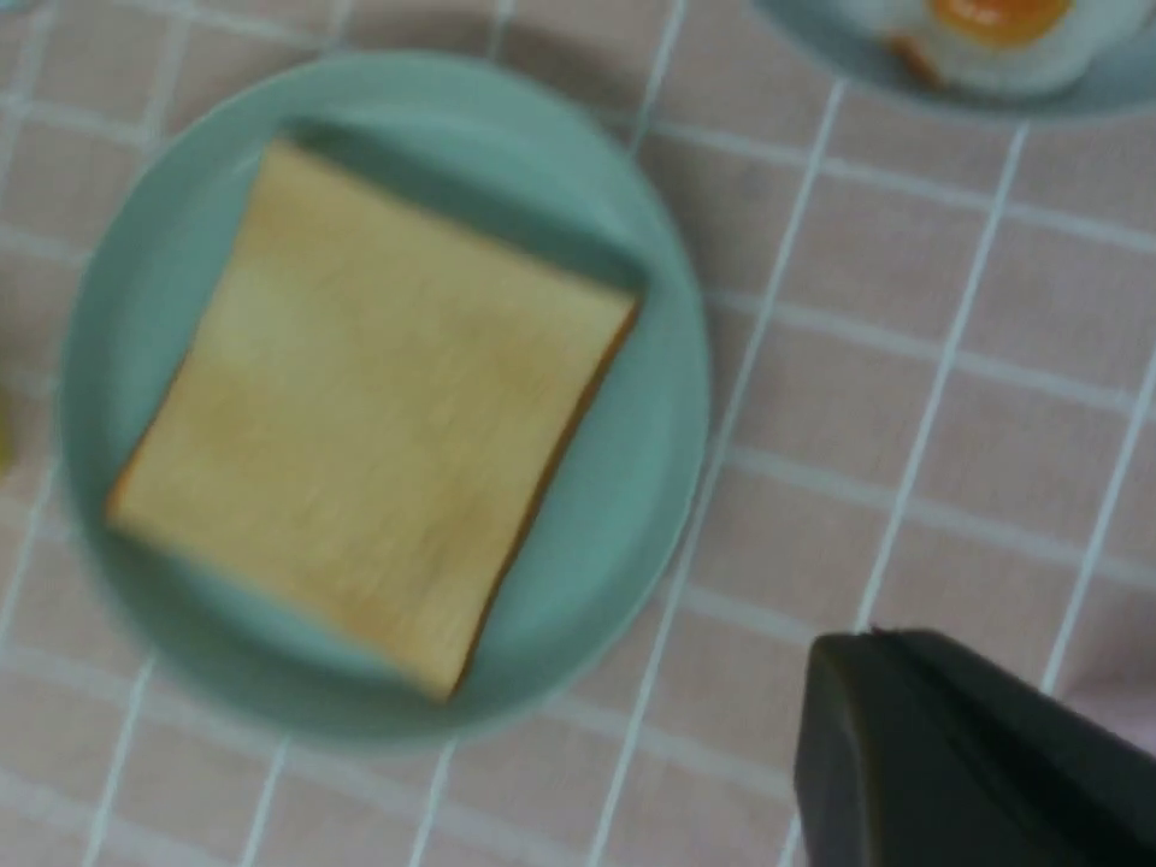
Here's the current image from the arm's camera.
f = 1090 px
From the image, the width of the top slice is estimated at 11.3 cm.
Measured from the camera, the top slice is 30.7 cm away.
